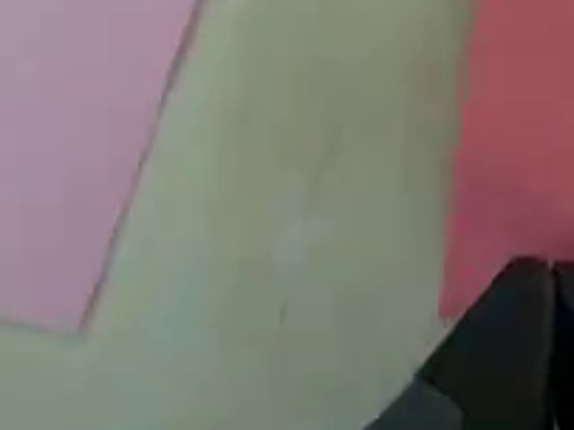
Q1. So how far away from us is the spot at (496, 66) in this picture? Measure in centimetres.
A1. Roughly 11.0 centimetres from the viewpoint.

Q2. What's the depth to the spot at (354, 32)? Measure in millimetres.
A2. I'd estimate 114 millimetres.

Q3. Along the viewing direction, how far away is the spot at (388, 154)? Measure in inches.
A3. About 4.3 inches from the camera.

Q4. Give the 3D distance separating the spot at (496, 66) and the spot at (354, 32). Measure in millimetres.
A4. approx 18 millimetres

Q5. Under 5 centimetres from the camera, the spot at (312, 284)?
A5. No.

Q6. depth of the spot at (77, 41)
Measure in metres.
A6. Roughly 0.119 metres.

